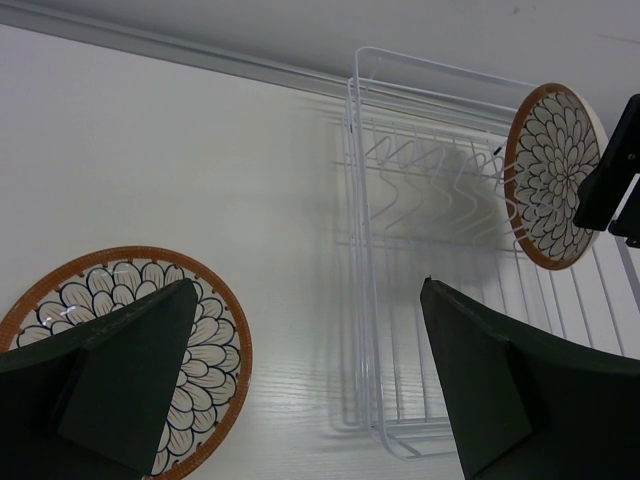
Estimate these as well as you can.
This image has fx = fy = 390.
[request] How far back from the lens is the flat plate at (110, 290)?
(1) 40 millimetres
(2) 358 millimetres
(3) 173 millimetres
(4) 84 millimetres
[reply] 2
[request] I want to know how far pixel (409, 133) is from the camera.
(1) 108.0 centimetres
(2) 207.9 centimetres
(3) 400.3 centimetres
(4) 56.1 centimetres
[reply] 4
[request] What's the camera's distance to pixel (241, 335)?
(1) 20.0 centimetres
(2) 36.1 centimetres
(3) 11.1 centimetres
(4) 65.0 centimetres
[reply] 2
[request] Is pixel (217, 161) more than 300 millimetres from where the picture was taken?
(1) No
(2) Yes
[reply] 2
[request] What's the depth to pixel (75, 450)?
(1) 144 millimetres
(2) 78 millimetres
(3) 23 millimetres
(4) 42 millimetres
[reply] 2
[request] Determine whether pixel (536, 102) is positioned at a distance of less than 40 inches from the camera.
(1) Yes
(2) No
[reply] 1
